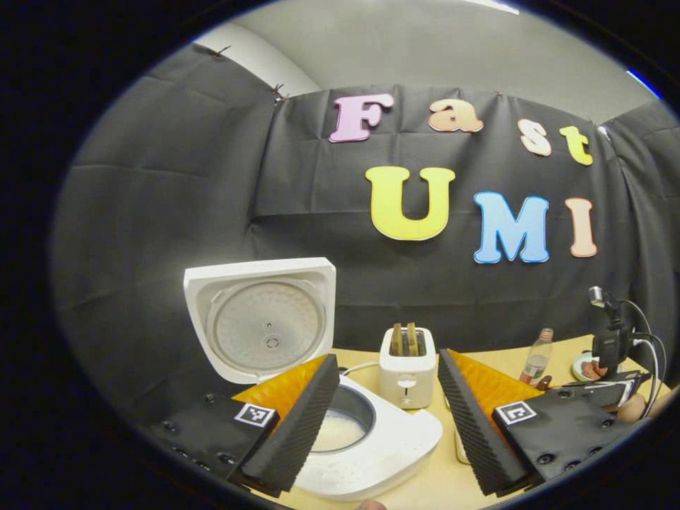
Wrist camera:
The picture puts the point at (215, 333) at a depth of 30.4 cm.
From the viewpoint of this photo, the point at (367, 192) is 88.8 cm away.
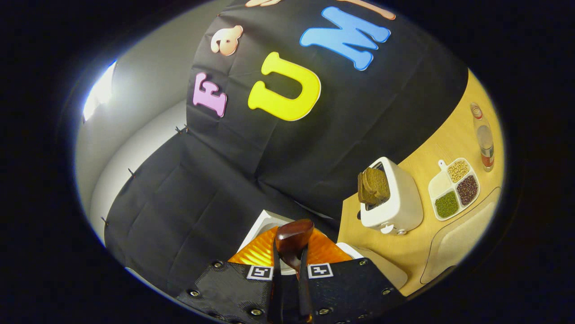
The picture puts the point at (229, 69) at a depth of 52.8 cm.
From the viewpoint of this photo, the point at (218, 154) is 90.0 cm away.
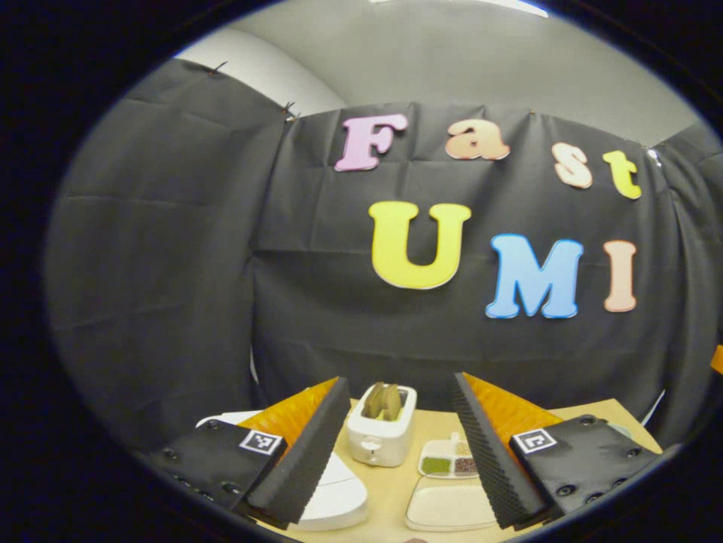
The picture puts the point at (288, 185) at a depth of 81.8 cm.
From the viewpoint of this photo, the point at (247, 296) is 79.7 cm away.
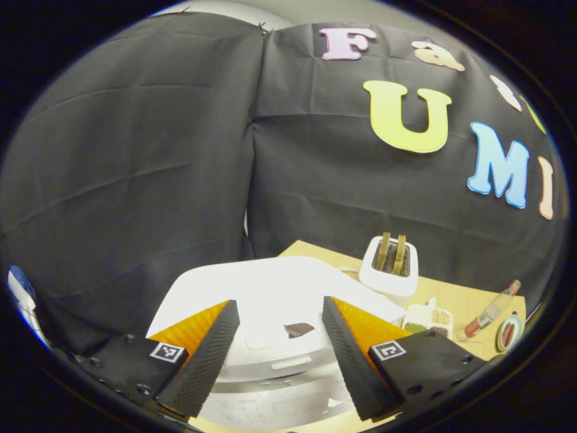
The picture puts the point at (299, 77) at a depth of 54.5 cm.
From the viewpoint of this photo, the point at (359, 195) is 61.2 cm away.
